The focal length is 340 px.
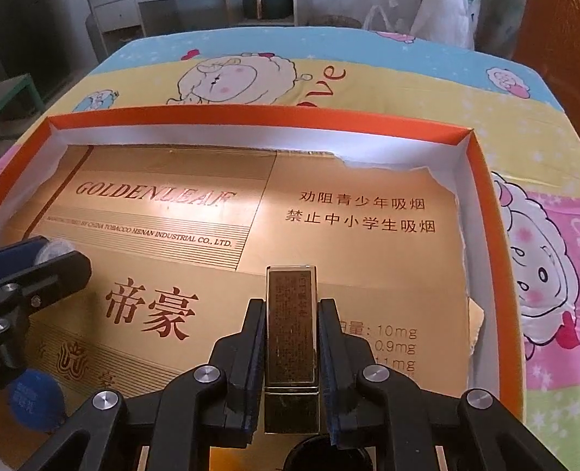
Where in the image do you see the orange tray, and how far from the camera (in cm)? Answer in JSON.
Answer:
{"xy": [486, 199], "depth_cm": 13.5}

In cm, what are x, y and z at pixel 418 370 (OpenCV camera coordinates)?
(4.9, 5.2, 11.5)

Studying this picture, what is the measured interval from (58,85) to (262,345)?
288.7cm

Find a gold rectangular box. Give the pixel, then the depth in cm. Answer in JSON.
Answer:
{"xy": [291, 324], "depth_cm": 11.0}

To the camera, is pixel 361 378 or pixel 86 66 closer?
pixel 361 378

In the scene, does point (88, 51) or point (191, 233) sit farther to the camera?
point (88, 51)

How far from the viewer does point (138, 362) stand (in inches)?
4.88

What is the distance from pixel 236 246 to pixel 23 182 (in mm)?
180

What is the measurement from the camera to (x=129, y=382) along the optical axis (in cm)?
12.0

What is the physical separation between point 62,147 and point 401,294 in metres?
0.26

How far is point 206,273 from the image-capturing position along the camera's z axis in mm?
145

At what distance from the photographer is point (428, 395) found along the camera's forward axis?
71mm

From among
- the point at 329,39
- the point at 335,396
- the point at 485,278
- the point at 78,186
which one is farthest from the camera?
the point at 329,39

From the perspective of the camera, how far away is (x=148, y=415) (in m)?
0.06

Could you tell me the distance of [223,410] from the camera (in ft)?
0.23

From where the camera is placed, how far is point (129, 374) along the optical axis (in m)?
0.12

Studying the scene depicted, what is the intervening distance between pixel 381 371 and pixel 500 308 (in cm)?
6.8

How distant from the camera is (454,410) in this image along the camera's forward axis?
64 millimetres

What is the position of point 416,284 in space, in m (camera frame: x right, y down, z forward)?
(0.054, 0.021, 0.135)
